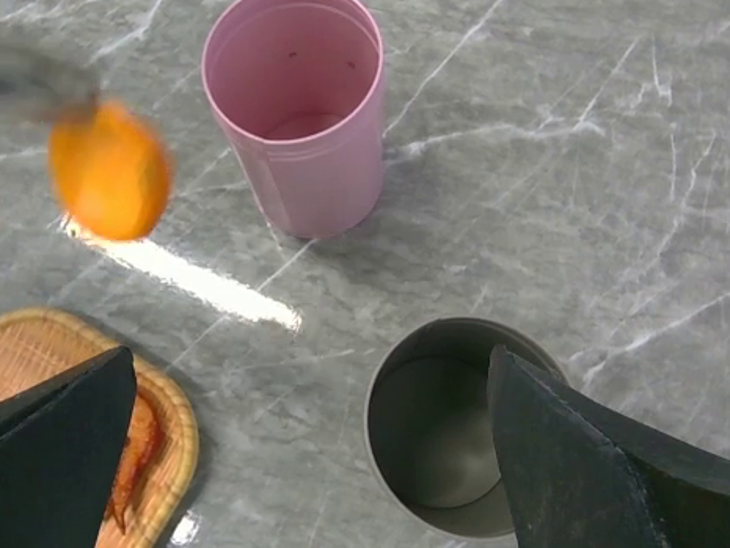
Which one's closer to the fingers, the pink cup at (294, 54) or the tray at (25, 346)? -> the pink cup
